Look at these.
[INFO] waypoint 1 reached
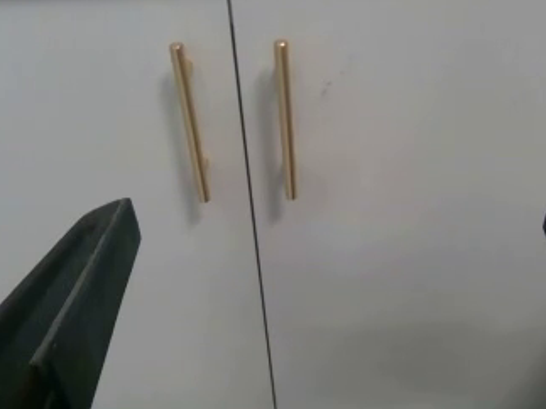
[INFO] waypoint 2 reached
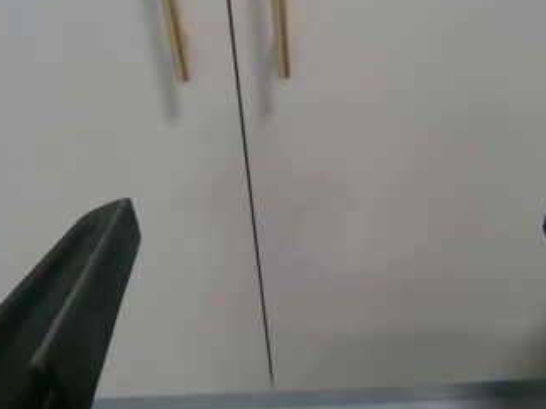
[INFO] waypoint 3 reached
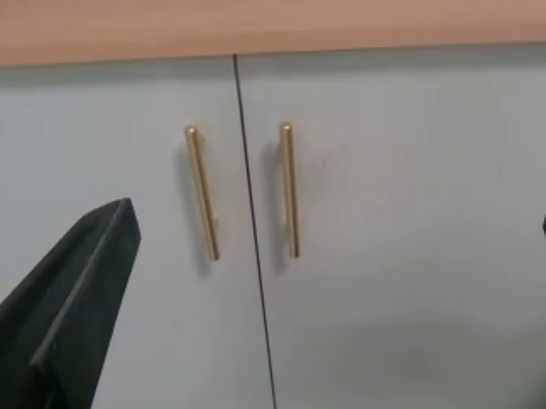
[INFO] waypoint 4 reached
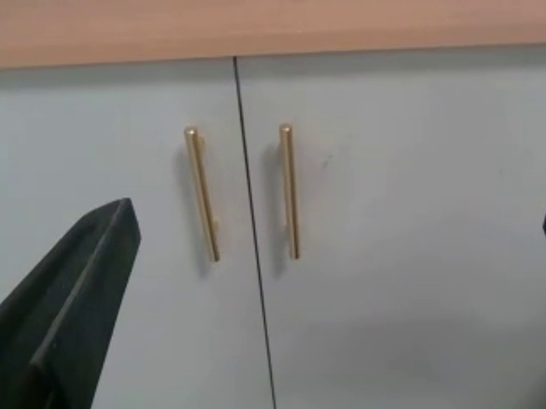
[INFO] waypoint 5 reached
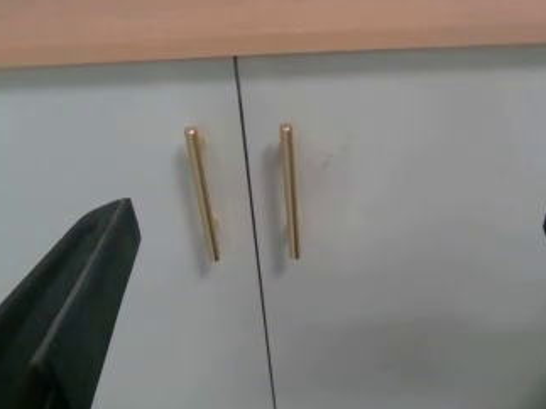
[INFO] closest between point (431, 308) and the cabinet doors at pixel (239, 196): The cabinet doors at pixel (239, 196)
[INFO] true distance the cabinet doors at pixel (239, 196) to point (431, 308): 262 mm
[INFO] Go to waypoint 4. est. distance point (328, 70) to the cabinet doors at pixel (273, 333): 328 mm
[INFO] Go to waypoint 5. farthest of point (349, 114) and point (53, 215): Point (53, 215)
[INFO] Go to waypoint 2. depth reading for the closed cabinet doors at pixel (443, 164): 511 mm
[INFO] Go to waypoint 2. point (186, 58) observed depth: 428 mm
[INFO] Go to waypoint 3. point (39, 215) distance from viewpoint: 548 mm
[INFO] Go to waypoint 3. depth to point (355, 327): 636 mm
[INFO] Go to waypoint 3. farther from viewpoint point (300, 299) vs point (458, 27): Point (300, 299)
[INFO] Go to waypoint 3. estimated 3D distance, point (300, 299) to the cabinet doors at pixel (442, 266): 158 mm
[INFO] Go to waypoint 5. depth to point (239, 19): 452 mm
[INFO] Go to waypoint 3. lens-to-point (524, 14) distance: 428 mm
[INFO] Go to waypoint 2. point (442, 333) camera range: 648 mm
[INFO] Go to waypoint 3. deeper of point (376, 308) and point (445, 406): Point (445, 406)
